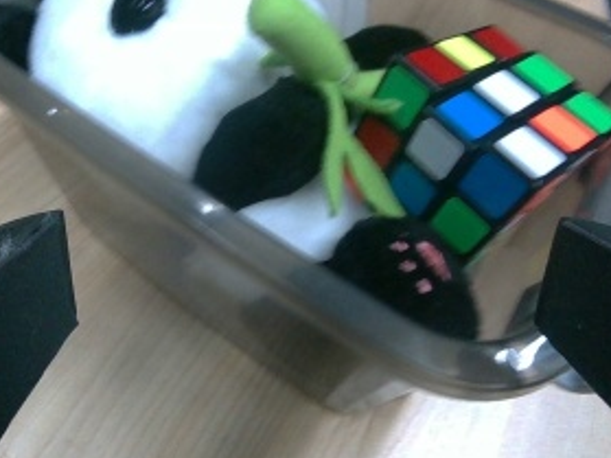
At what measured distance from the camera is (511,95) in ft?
0.47

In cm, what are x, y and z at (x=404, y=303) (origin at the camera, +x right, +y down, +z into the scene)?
(2.4, 1.9, 12.3)

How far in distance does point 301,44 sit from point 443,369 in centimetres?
9.5

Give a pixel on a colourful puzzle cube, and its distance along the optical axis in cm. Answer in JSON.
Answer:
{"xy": [485, 132], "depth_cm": 13.3}

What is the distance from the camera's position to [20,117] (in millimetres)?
131

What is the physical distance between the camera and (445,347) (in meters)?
0.10

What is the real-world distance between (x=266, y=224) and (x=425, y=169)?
51 millimetres

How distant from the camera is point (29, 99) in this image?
12.9 centimetres

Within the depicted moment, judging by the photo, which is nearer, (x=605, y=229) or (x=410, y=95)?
(x=605, y=229)

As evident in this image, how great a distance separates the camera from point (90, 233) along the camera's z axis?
25.3cm

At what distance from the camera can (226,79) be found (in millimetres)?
153

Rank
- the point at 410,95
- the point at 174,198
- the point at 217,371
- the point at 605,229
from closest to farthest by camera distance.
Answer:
the point at 605,229, the point at 174,198, the point at 410,95, the point at 217,371

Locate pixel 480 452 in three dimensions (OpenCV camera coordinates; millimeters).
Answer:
(76, 98, 219)

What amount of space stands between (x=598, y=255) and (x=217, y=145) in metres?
0.11

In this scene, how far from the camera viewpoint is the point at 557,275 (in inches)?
3.48

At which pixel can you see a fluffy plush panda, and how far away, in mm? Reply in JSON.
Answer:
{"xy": [180, 51], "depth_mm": 152}

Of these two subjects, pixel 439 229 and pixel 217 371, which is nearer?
pixel 439 229

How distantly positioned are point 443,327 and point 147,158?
0.283ft

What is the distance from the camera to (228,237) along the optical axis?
0.11 m
